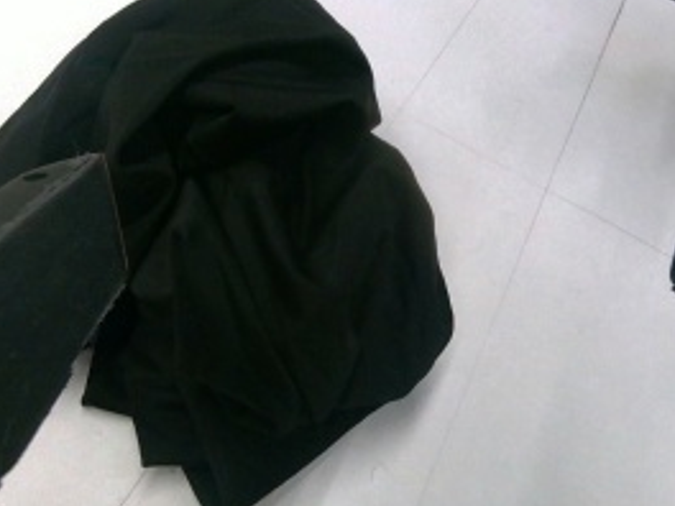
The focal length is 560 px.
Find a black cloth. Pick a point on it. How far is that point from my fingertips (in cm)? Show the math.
Where the fingertips would meet: at (387, 201), depth ≈ 10.8 cm
Black cloth: at (277, 325), depth ≈ 15.8 cm
Forward = object depth - fingertip depth = 15.8 - 10.8 = 5.0 cm
Right of the fingertips ≈ -2.9 cm
Down from the fingertips ≈ 3.3 cm
Total distance = √(forward² + right² + down²) = √(5.0² + (-2.9)² + 3.3²) = 6.7 cm
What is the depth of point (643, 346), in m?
0.26
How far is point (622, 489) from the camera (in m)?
0.22
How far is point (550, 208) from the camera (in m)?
0.30
